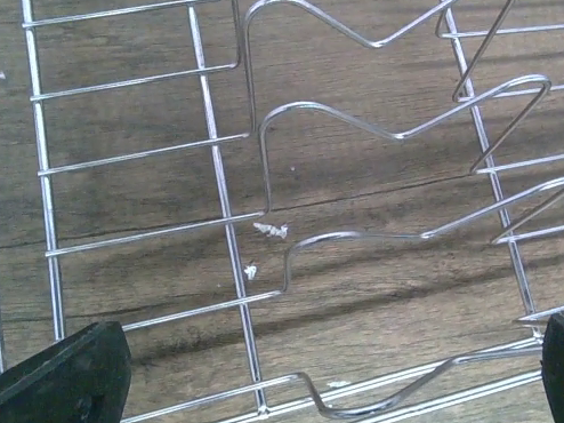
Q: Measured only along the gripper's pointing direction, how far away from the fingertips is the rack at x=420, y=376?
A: 68 millimeters
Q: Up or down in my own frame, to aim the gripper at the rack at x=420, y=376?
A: down
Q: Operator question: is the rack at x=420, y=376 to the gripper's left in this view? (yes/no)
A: no
